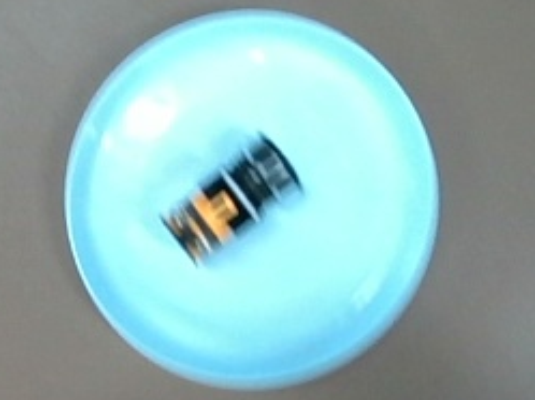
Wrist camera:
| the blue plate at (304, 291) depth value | 43.9 cm |
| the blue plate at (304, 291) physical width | 18.8 cm |
